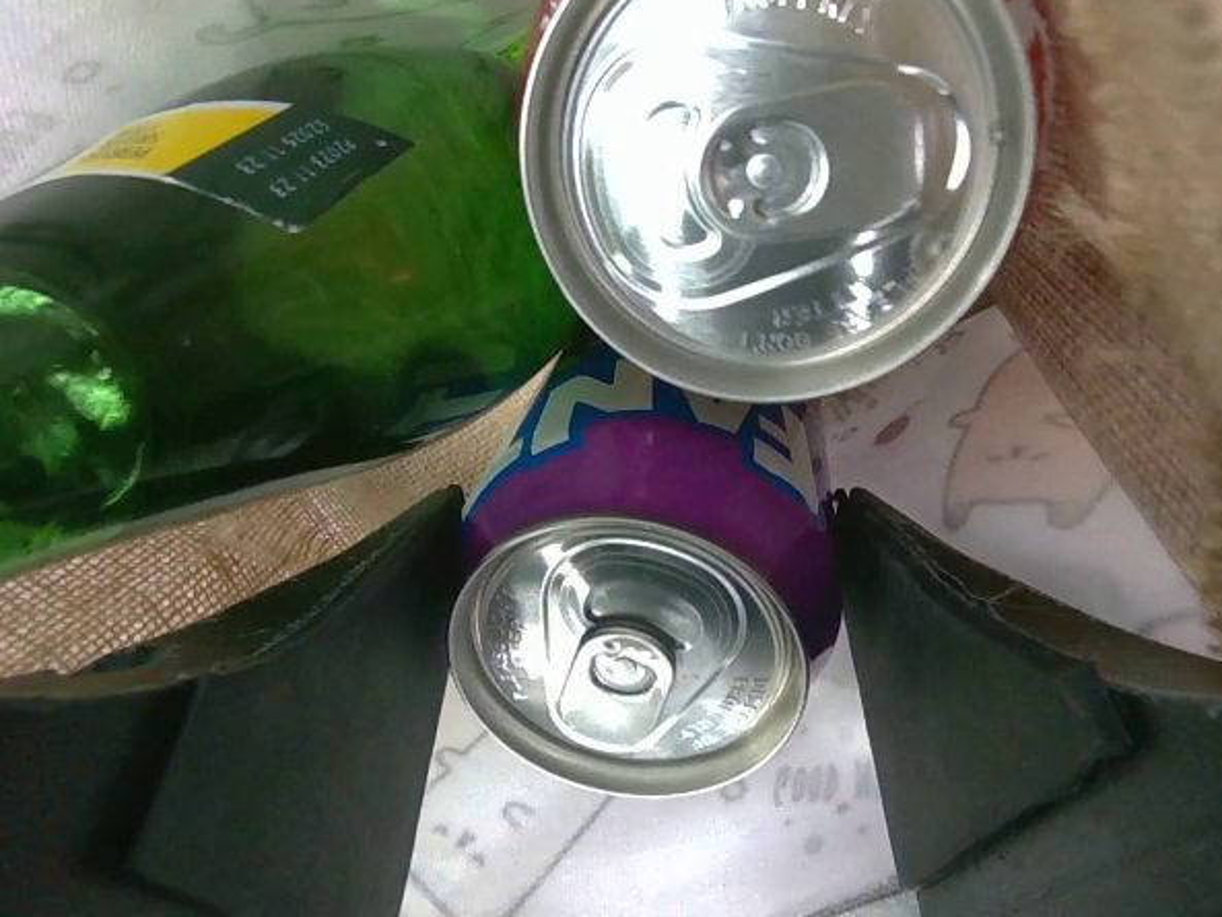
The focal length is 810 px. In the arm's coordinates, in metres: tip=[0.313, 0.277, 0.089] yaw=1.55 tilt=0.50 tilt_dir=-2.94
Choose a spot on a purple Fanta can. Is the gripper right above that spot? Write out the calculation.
Purple Fanta can: pixel (621, 444)
Going straight down, the gripper lands at: (649, 515)
Offset right in the image ≈ -0.002 m
Offset up in the image ≈ 0.027 m
Image right, in the arm's axes = (cos(yaw), sin(yaw)) = (cos(1.55), sin(1.55)) = (0.021, 1.000)
Image up, in the arm's axes = (-sin(yaw), cos(yaw)) = (-1.000, 0.021)
Move = offset right × image right + offset up × image up = -0.002 × (0.021, 1.000) + 0.027 × (-1.000, 0.021) = (-0.027, -0.001) m
New position = tip + move = (0.313, 0.277) + (-0.027, -0.001) = (0.286, 0.276) m
Distance to move = √((-0.027)² + (-0.001)²) = 0.027 m
Lined up (within 0.02 m)? 0.027 ≥ 0.02, so no
